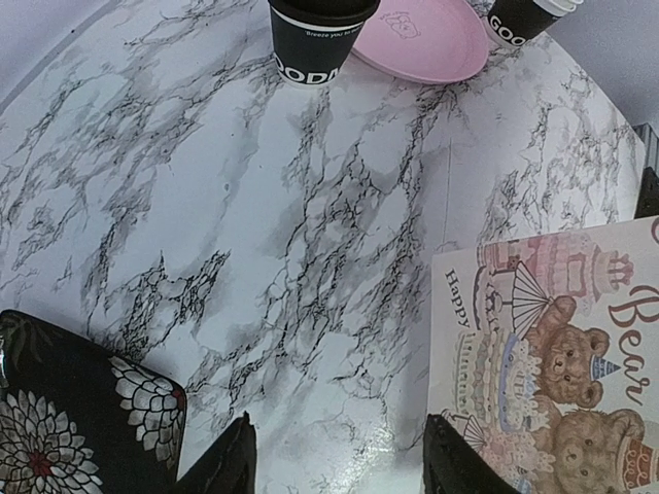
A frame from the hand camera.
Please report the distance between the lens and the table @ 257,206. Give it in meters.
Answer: 0.282 meters
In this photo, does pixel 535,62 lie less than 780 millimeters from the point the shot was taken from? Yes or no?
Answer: yes
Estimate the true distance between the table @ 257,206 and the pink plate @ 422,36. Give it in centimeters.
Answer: 27.5 centimeters
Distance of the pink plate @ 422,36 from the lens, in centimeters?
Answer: 34.0 centimeters
